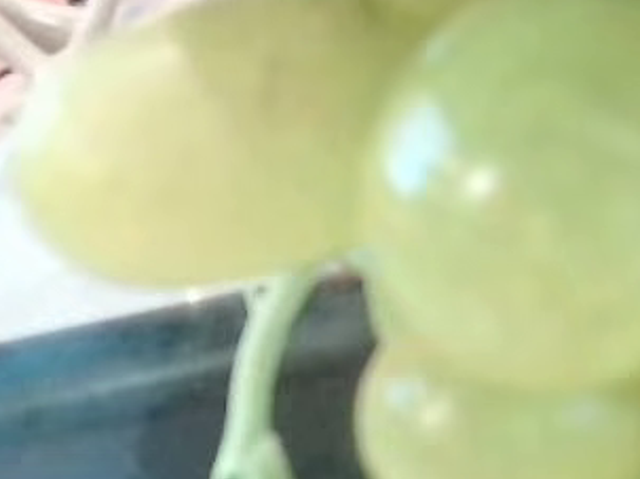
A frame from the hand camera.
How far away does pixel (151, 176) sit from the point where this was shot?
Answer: 3.0 in.
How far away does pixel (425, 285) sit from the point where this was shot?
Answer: 3.0 in.
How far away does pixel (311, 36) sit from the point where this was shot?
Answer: 3.0 in.
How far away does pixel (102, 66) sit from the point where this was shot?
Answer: 3.2 in.
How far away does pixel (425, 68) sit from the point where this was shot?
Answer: 2.8 in.
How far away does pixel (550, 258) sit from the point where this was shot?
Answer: 2.8 in.
